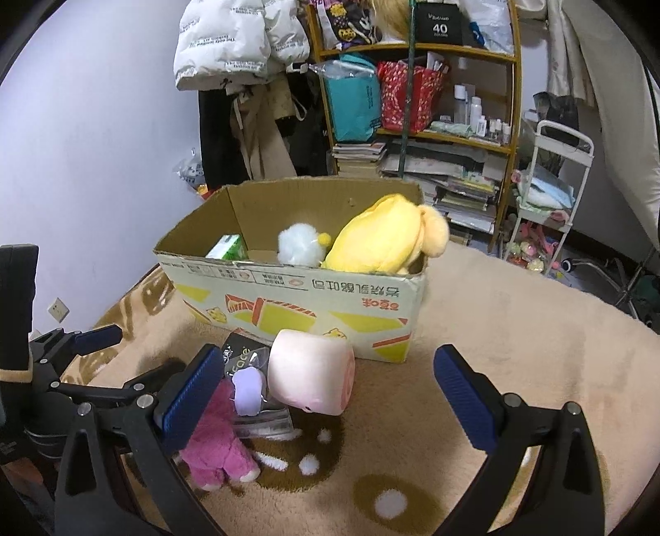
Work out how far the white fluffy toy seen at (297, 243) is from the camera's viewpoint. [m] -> The white fluffy toy seen at (297, 243) sits about 0.292 m away.
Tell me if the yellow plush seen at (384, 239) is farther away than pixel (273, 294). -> no
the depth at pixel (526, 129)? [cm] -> Close to 53.1 cm.
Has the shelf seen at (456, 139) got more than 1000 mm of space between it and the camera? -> no
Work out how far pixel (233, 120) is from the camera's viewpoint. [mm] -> Somewhere near 793 mm.
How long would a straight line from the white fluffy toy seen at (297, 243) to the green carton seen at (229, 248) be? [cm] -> Estimated: 8.1 cm.
